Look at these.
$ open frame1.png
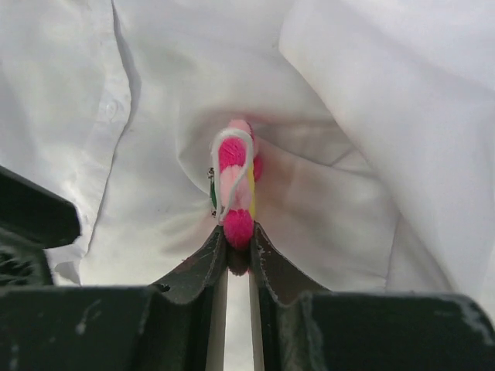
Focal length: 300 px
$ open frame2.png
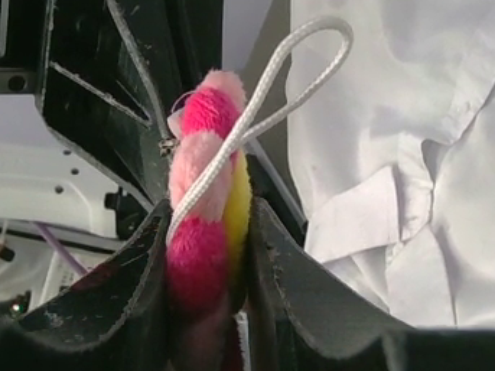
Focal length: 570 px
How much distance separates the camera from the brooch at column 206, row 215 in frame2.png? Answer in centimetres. about 11.3cm
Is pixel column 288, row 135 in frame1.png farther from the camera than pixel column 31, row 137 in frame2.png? nope
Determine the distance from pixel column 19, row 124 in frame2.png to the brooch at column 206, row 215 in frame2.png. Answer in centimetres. about 71.0cm
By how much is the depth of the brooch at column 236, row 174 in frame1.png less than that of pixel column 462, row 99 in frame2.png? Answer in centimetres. 21.2cm
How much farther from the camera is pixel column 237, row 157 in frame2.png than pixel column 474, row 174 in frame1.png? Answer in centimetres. 2.6cm
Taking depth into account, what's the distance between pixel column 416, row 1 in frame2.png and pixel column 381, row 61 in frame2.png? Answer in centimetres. about 4.8cm
